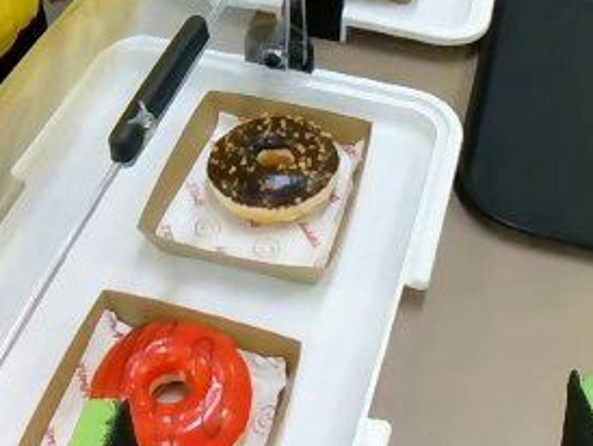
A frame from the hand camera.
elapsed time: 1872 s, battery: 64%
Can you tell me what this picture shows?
Two glazed donuts sit in separate paper-lined cardboard boxes on a white tray, with a dark tray beside it.
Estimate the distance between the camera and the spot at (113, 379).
Estimated at 429 mm.
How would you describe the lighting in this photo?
Bright and fairly even
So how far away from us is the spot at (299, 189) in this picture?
Approximately 530 mm.
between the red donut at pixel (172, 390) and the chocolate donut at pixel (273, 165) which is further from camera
The chocolate donut sits farther back.
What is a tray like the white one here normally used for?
It is normally used for holding, carrying or displaying food and other items.
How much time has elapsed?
The elapsed time is 1872 seconds.
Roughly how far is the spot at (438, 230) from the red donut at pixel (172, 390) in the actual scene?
It comes to 204 mm.
